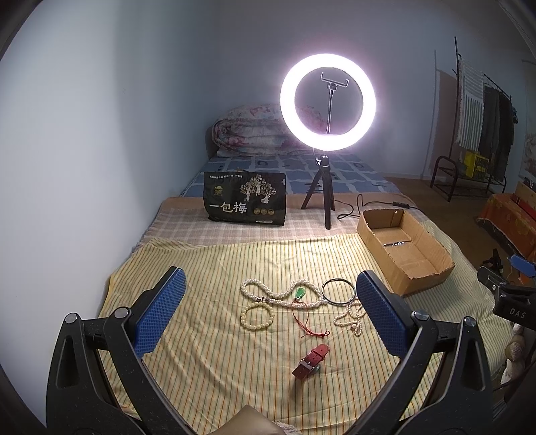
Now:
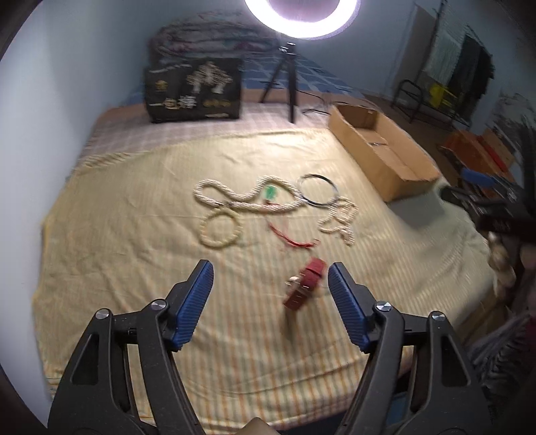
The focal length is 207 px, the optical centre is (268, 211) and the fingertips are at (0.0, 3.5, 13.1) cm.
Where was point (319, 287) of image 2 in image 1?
[325, 366]
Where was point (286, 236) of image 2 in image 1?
[306, 327]
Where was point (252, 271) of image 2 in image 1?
[276, 349]
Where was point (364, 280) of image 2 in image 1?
[365, 363]
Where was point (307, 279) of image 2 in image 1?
[311, 358]
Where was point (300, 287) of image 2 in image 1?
[306, 363]
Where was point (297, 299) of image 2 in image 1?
[303, 371]
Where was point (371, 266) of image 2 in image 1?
[373, 353]
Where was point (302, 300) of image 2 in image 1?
[309, 374]
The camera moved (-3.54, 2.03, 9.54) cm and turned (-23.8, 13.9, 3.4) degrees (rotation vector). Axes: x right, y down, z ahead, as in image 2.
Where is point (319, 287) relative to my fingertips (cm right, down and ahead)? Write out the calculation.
Match in image 1: (325, 366)
Lens distortion: too large to triangulate
Estimated depth ≈ 23.9 cm
Right of the camera ≈ 6.3 cm
Down from the camera ≈ 9.5 cm
Offset = (right, down, depth) − fingertips = (6.3, 9.5, 23.9) − (0.0, 3.5, 13.1) = (6.3, 6.0, 10.8) cm
Between the fingers? no
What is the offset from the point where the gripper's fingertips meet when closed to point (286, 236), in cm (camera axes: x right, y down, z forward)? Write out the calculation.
Match in image 1: (306, 327)
Lens distortion: too large to triangulate
Estimated depth ≈ 27.6 cm
Right of the camera = (x − centre x) × depth ÷ focal length = (286 − 268) × 27.6 ÷ 207 = 2.4 cm
Down from the camera = (y − centre y) × depth ÷ focal length = (236 − 211) × 27.6 ÷ 207 = 3.3 cm
Offset = (right, down, depth) − fingertips = (2.4, 3.3, 27.6) − (0.0, 3.5, 13.1) = (2.4, -0.2, 14.5) cm
Between the fingers? no
